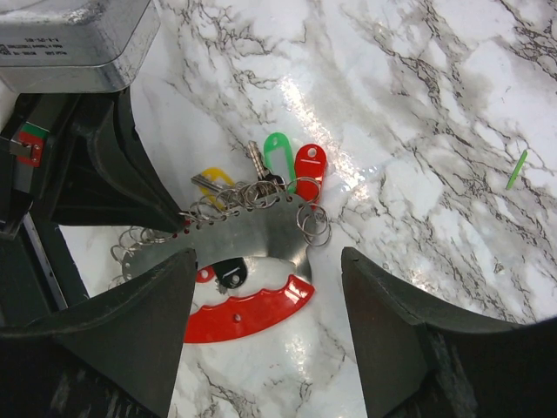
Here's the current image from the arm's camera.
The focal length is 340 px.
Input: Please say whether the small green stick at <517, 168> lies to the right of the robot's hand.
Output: yes
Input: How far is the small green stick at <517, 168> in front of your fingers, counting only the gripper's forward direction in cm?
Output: 8.0 cm
